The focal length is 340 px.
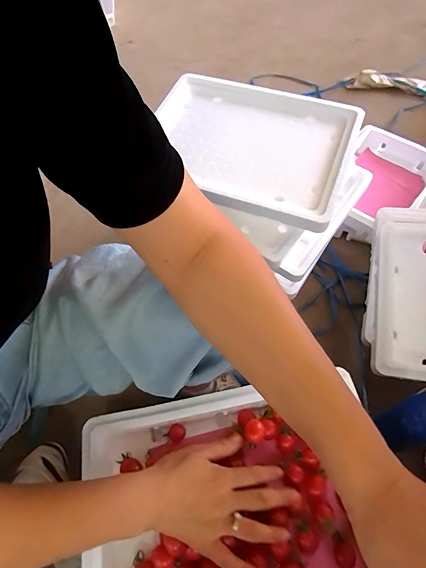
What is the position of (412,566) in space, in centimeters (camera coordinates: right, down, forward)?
(10.5, 14.9, 17.8)

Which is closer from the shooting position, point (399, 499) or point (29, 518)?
point (399, 499)

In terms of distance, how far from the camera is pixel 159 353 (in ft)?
1.197

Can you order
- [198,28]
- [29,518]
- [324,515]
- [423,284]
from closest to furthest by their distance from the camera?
[29,518] < [324,515] < [423,284] < [198,28]

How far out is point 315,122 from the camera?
0.594 meters

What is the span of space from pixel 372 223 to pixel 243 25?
1.270 metres

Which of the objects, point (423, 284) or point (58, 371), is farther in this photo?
point (423, 284)

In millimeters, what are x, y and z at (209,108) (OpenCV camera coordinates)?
(-6, -327, 630)

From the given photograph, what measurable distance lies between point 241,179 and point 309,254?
0.176 m

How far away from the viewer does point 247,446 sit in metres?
0.437

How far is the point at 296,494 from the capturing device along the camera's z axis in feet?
1.275

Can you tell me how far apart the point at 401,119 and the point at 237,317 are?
1325 mm

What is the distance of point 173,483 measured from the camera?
0.353 meters

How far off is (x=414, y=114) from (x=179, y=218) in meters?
1.317

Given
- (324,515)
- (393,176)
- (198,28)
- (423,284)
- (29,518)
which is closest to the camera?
(29,518)

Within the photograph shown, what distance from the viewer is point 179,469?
367mm

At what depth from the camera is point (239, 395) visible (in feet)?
1.421

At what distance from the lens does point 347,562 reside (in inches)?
14.31

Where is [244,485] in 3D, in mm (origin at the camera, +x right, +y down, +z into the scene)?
(36, 225, 378)

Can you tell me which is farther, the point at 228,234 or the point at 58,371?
the point at 58,371

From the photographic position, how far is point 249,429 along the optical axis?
42.0 cm

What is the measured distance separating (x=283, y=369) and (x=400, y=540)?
0.370ft

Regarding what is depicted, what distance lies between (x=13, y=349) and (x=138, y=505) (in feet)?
0.694
